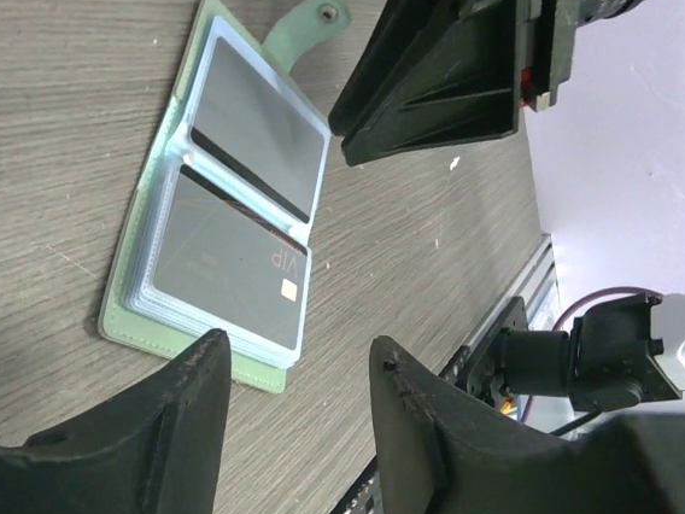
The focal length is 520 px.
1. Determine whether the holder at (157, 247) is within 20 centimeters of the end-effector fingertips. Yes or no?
Yes.
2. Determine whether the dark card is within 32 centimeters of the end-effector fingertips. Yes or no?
Yes.
